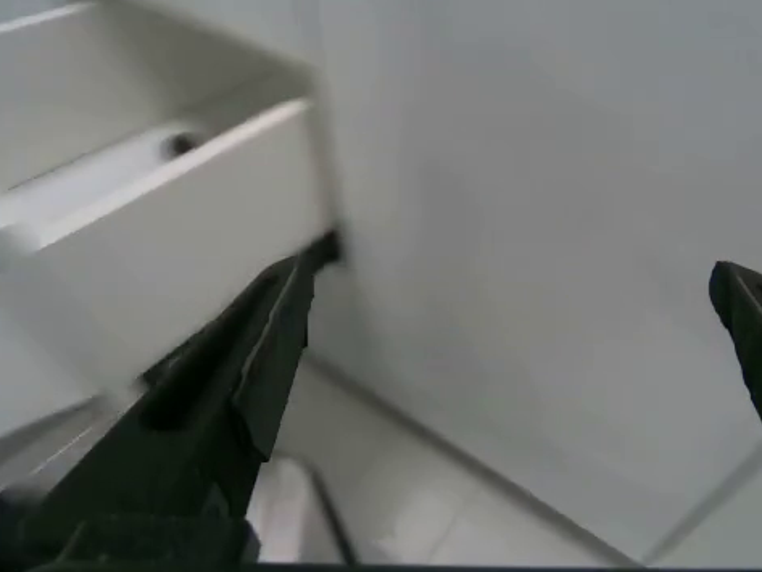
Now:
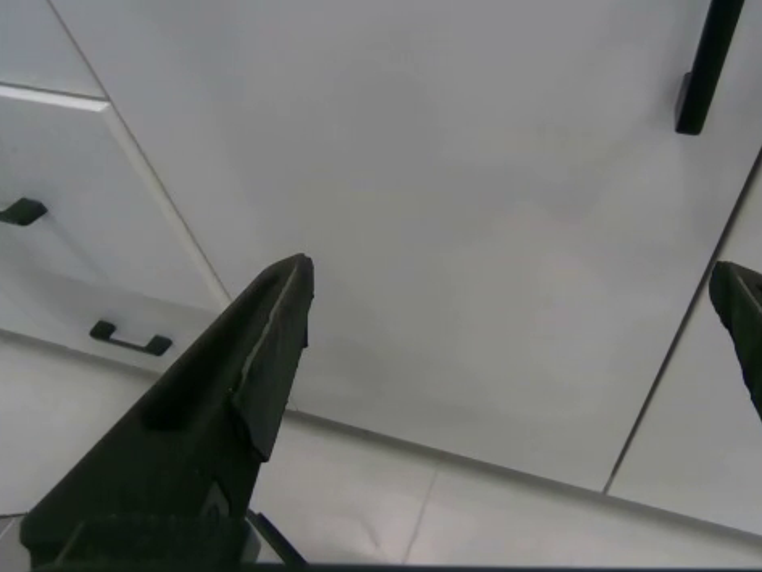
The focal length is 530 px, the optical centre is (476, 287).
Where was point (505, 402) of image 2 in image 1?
[573, 443]
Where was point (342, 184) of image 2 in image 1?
[488, 196]
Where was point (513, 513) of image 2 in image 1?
[543, 554]
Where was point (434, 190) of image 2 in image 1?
[575, 224]
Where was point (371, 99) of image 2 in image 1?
[545, 125]
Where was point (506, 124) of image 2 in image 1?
[671, 181]
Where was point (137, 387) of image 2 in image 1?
hidden
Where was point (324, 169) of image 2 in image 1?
[476, 179]
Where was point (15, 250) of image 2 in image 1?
hidden
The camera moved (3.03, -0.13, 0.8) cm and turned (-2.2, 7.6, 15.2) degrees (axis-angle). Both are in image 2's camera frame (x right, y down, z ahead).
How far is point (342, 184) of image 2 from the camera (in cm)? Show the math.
Same point in image 1: (488, 196)
Lens distortion: small
Corrected for the turn = (488, 196) rotated by (2.2, -7.6, -15.2) degrees = (391, 184)
Disparity in x = 391 - 342 = 49 px
Pixels from centre = 391 - 476 = -85 px
Depth = (focal length × move right - pixels from centre × move ahead) / disparity = (530 × 3.03 - (-85) × 0.8) / 49 = (1605.9 - (-68)) / 49 = 1673.9 / 49 = 34.2 cm
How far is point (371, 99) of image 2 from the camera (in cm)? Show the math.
Same point in image 1: (545, 125)
Lens distortion: small
Corrected for the turn = (545, 125) rotated by (2.2, -7.6, -15.2) degrees = (428, 100)
Disparity in x = 428 - 371 = 57 px
Pixels from centre = 428 - 476 = -48 px
Depth = (focal length × move right - pixels from centre × move ahead) / disparity = (530 × 3.03 - (-48) × 0.8) / 57 = (1605.9 - (-38.4)) / 57 = 1644.3 / 57 = 28.8 cm
